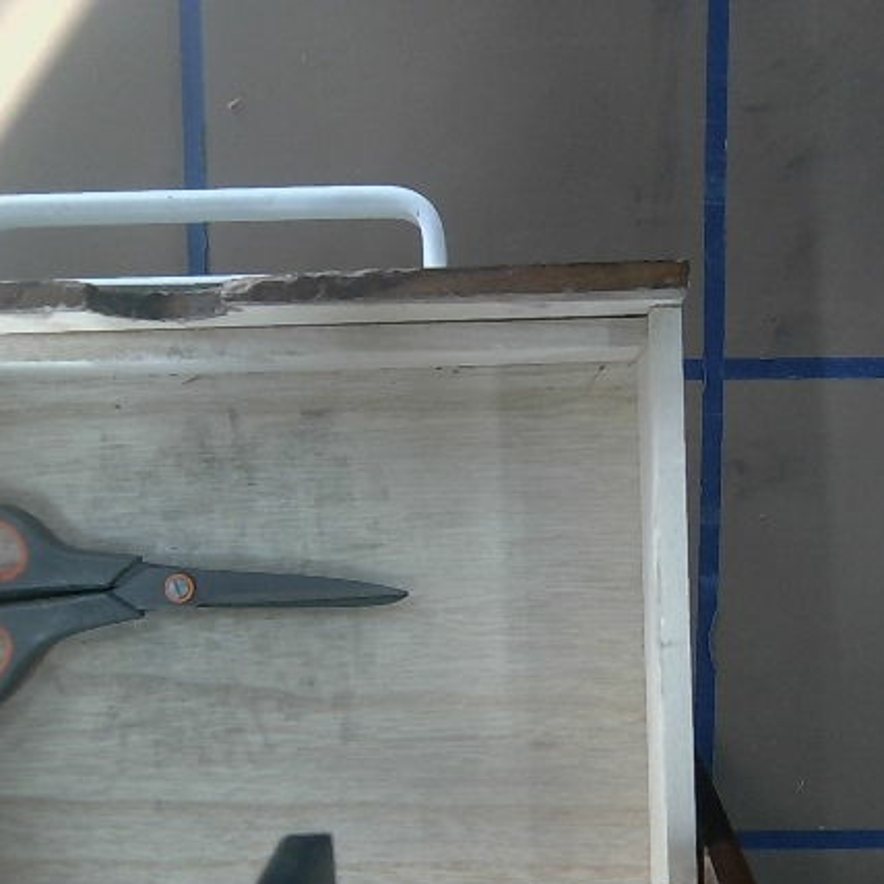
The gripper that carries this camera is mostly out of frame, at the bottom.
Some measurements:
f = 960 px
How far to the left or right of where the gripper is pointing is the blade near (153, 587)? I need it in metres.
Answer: Left 0.154 m.
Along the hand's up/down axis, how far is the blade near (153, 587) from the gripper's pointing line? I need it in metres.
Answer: Up 0.008 m.
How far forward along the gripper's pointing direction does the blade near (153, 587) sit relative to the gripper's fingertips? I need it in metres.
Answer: 0.180 m.
